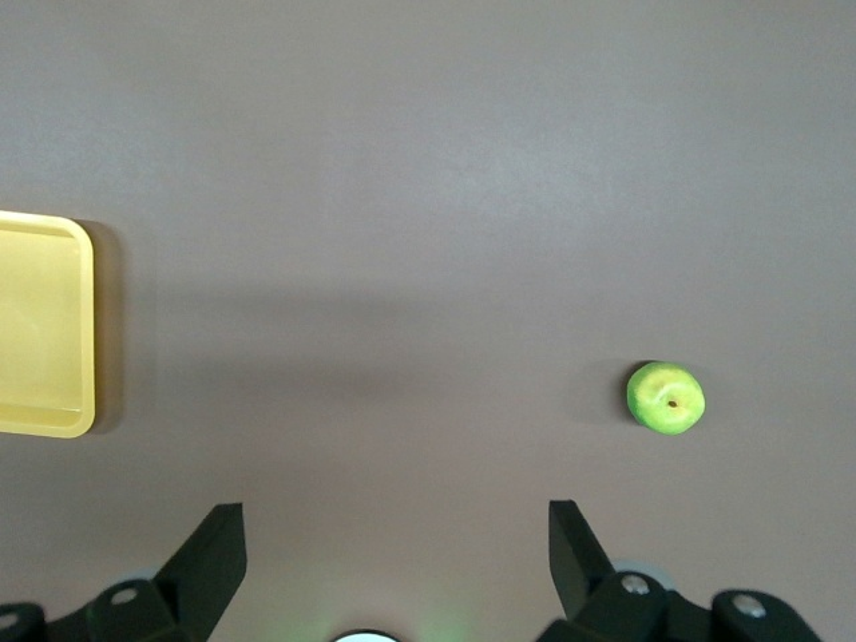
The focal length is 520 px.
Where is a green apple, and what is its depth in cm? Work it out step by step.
Pixel: (664, 395)
Endpoints: (666, 363), (666, 434)
Apparent span = 434 - 363 = 71 px
True span: about 7.9 cm
Depth = focal length * true span / apparent span = 520 * 7.9 / 71 = 57.9 cm
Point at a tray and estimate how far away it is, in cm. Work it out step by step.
Pixel: (46, 250)
Endpoints: (47, 216), (47, 435)
Apparent span = 435 - 216 = 219 px
True span: about 26.3 cm
Depth = focal length * true span / apparent span = 520 * 26.3 / 219 = 62.4 cm
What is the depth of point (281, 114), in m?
0.576
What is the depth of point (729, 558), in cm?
66.7
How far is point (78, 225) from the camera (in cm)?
56.9
